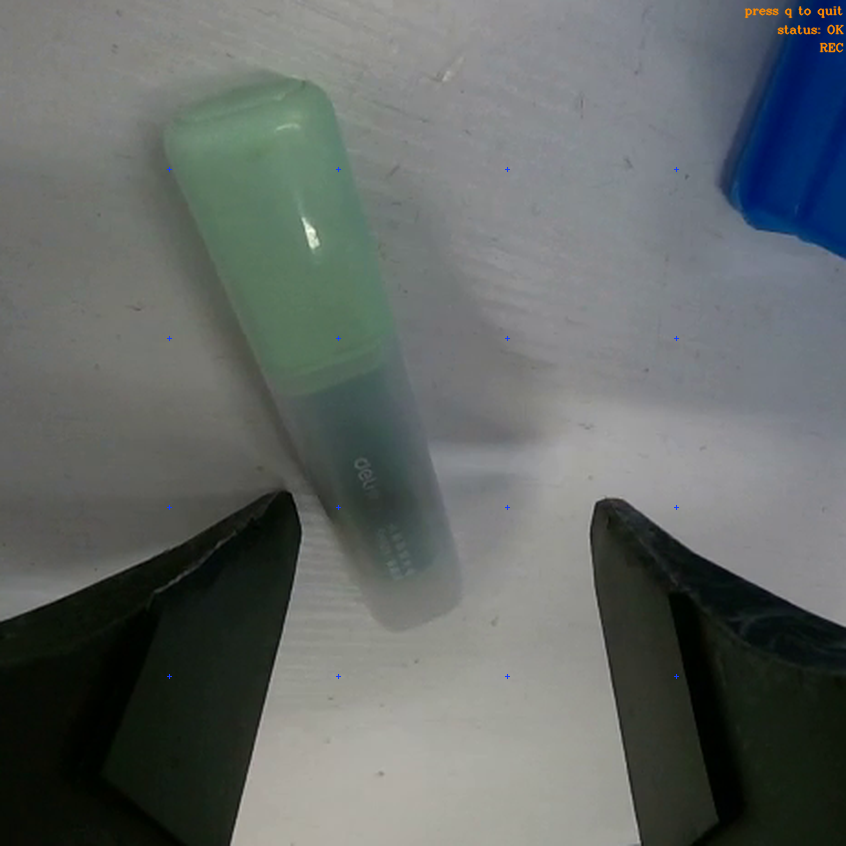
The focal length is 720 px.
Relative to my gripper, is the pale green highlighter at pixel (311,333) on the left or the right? Left.
